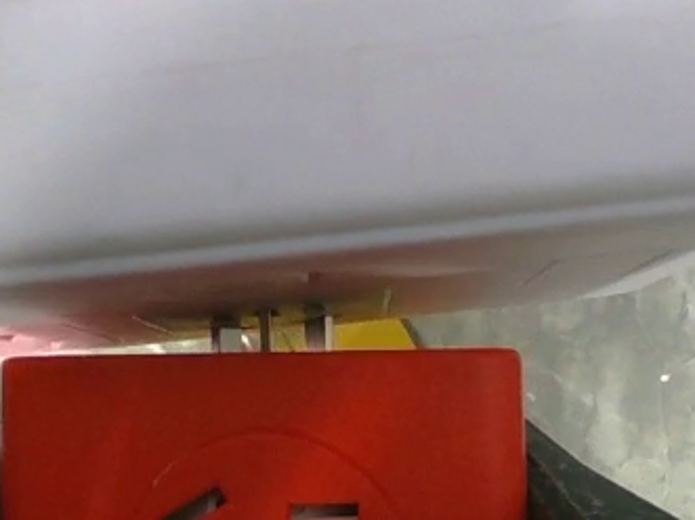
distance the red square plastic plug at 265,445 to the spot at pixel 561,510 (meters) = 0.033
the spot at pixel 265,160 depth value (meters) = 0.083
the red square plastic plug at 265,445 depth from viewpoint (meters) = 0.101
distance from camera to the spot at pixel 57,386 (meters) = 0.101
the spot at pixel 687,5 → the spot at pixel 57,386 length (meters) = 0.075
the spot at pixel 626,202 z-depth (meters) = 0.082
3D dist the spot at pixel 462,45 to the spot at pixel 303,267 (meters) = 0.026
